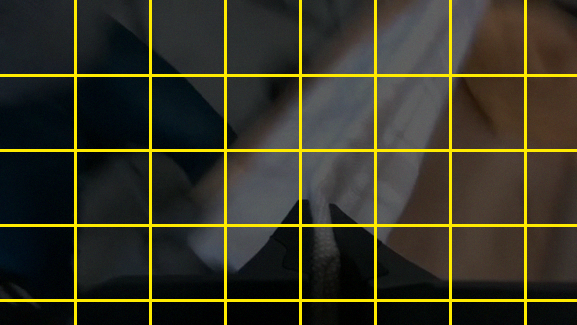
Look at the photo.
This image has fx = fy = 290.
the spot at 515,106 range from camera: 38 cm.
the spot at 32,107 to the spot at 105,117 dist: 13 cm.
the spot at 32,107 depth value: 59 cm.
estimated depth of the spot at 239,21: 182 cm.
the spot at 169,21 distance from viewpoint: 181 cm.
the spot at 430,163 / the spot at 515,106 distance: 15 cm.
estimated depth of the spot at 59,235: 58 cm.
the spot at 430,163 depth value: 35 cm.
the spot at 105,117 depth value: 66 cm.
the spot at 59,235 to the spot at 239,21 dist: 163 cm.
